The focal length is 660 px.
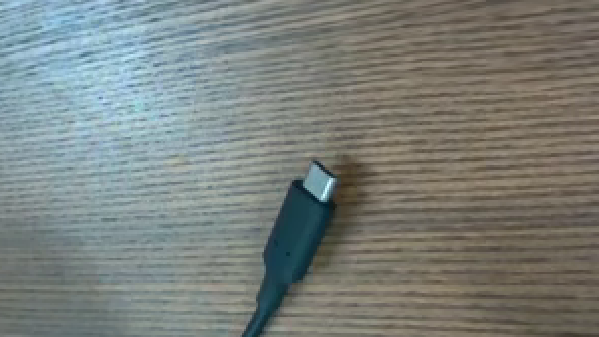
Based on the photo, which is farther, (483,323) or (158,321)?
(158,321)

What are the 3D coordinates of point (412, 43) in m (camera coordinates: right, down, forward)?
(0.025, -0.028, 0.154)

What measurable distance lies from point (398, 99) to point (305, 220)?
0.117 feet

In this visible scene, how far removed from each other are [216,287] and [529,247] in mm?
79

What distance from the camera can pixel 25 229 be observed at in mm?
190

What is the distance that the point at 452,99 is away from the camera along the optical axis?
0.15 meters

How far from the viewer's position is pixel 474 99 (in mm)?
153

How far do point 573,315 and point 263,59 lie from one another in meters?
0.09

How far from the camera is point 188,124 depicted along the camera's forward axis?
0.17 m

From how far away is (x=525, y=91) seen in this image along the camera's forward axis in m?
0.15

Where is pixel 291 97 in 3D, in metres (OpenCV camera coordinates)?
(-0.003, -0.017, 0.163)

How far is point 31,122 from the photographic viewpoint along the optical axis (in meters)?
0.18

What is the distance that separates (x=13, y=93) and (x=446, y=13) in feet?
0.40

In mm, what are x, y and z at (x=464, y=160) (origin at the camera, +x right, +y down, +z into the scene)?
(37, -2, 155)

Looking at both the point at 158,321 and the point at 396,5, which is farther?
the point at 158,321

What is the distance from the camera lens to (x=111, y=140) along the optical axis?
178 mm

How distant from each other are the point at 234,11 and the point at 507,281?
92mm

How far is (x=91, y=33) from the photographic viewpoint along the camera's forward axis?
0.17m

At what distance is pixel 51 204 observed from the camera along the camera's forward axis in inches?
7.34

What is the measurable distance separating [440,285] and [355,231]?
24mm
